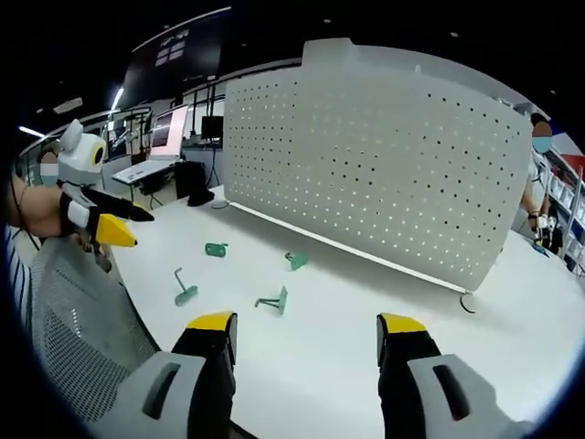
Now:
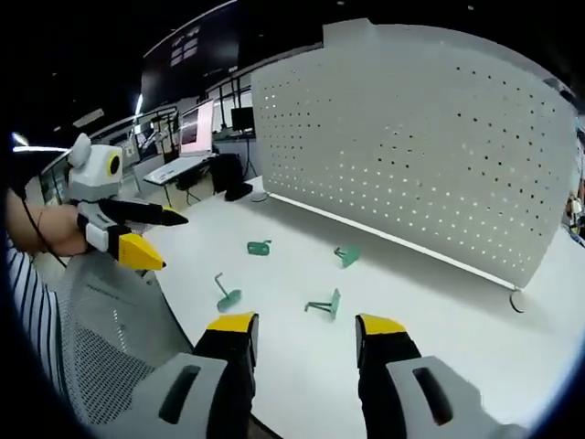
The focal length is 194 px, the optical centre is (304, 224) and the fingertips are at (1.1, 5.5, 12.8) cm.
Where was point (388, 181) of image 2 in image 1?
[350, 196]
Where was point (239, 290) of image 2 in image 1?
[196, 286]
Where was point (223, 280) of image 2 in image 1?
[181, 275]
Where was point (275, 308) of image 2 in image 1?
[228, 303]
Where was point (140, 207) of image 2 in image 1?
[113, 199]
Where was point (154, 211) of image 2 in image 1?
[124, 206]
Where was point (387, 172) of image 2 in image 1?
[349, 188]
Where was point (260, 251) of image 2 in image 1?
[217, 253]
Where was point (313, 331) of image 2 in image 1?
[262, 324]
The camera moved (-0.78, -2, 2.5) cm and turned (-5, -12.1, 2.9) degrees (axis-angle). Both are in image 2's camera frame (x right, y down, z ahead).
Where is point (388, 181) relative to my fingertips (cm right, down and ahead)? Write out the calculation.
In image 1: (350, 196)
Lens distortion: too large to triangulate
Depth by eye ≈ 31.0 cm
Right of the camera ≈ 14.8 cm
Down from the camera ≈ -7.5 cm
Offset = (right, down, depth) − fingertips = (14.8, -7.5, 31.0) − (1.1, 5.5, 12.8) = (13.7, -13.0, 18.2) cm
Would the fingertips close on that exact spot? no
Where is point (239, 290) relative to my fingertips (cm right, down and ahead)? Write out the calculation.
In image 1: (196, 286)
Lens distortion: too large to triangulate
Depth by eye ≈ 26.9 cm
Right of the camera ≈ -9.7 cm
Down from the camera ≈ 9.9 cm
Offset = (right, down, depth) − fingertips = (-9.7, 9.9, 26.9) − (1.1, 5.5, 12.8) = (-10.8, 4.4, 14.1) cm
Would the fingertips close on that exact spot? no
